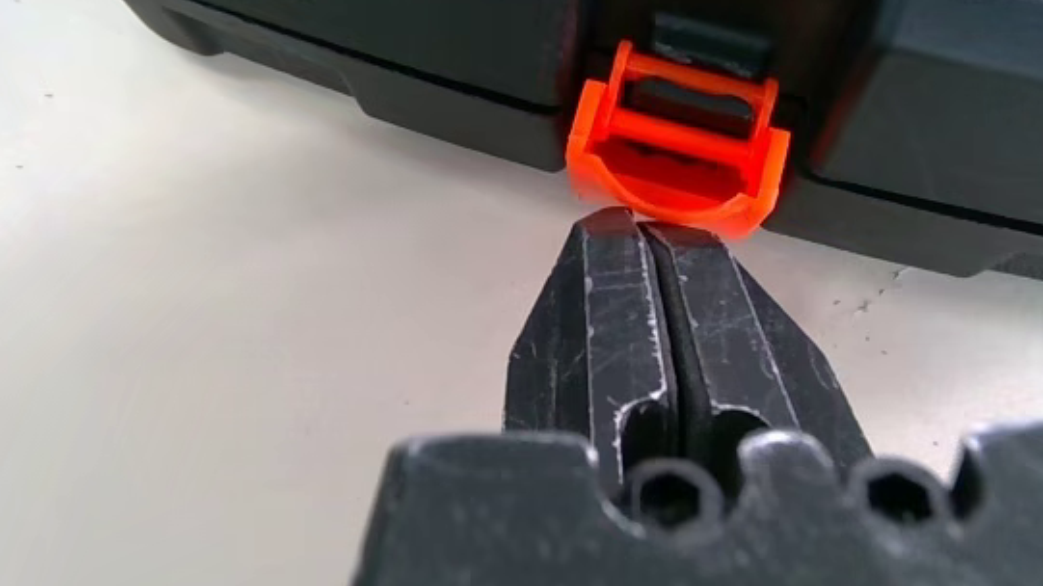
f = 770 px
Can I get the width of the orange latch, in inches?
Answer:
1.1
